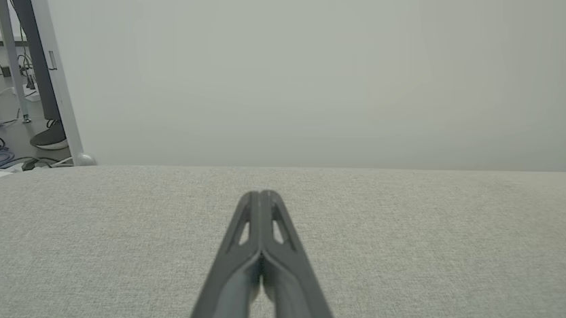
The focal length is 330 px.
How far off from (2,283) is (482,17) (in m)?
0.761

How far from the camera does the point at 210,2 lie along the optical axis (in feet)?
1.823

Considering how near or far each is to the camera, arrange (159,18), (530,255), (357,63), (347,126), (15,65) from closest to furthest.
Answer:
(530,255) < (159,18) < (357,63) < (347,126) < (15,65)

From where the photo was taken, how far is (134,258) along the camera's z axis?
0.920 ft

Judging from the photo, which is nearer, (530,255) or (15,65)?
(530,255)

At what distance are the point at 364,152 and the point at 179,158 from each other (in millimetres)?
394

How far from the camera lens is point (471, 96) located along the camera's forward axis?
2.215 ft

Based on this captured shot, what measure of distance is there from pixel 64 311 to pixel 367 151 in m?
0.614

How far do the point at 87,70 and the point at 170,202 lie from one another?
0.404 metres

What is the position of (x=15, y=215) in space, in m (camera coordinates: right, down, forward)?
(-0.291, 0.060, 0.324)

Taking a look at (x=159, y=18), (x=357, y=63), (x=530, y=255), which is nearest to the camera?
(x=530, y=255)

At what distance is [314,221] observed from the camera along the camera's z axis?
347 millimetres

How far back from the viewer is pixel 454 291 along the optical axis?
0.927ft

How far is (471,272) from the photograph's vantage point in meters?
0.304

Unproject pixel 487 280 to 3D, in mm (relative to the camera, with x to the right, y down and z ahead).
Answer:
(177, 106, 297)

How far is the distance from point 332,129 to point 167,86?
0.335 m

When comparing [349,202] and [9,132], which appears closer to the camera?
[349,202]

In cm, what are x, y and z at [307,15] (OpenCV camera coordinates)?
(4.0, -24.3, 58.0)

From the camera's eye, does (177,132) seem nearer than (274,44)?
No

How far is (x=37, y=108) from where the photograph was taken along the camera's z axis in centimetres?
146.8

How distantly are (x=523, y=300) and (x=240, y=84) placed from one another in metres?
0.516

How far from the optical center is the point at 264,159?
0.714 metres

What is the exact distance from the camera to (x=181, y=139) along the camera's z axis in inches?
26.69
